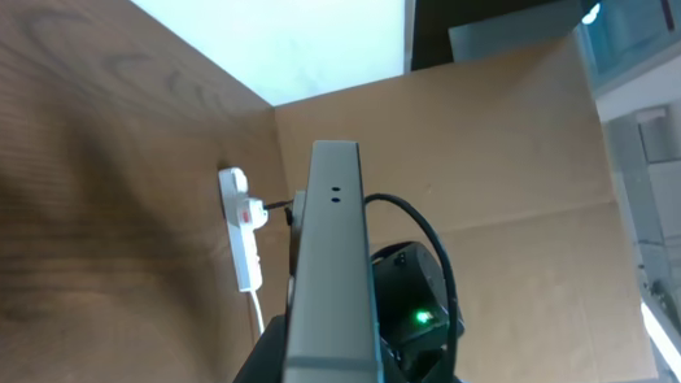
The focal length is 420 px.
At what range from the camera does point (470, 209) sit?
3.376 feet

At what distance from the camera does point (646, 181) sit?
3.101 metres

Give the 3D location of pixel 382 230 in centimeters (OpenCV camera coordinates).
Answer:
(10.1, 9.6, 104.8)

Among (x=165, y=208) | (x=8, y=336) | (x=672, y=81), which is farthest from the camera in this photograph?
(x=672, y=81)

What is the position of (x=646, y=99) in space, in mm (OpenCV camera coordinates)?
(1903, -574, 2686)

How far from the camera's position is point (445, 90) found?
40.85 inches

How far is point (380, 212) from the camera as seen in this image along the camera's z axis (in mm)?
1050

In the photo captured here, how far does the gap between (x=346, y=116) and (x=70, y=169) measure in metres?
0.779

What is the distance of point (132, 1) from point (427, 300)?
0.522 meters

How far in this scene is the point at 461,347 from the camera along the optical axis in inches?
40.57

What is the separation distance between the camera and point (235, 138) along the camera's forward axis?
2.673 ft

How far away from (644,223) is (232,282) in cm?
352.5

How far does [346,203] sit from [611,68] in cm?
333.3

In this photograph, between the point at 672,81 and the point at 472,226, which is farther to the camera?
the point at 672,81

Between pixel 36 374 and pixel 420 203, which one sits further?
pixel 420 203

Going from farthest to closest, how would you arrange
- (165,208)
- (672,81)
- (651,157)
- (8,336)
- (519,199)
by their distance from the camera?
(651,157) > (672,81) > (519,199) > (165,208) > (8,336)

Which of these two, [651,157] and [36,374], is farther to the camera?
[651,157]

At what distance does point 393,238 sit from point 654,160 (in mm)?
2924

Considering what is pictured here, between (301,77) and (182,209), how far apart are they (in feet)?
1.623

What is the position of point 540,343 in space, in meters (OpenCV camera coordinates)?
(0.467, 0.356, 1.005)

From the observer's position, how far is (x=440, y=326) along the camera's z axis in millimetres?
268

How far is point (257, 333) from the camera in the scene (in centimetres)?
73.5

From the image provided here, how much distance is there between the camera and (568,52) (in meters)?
0.991
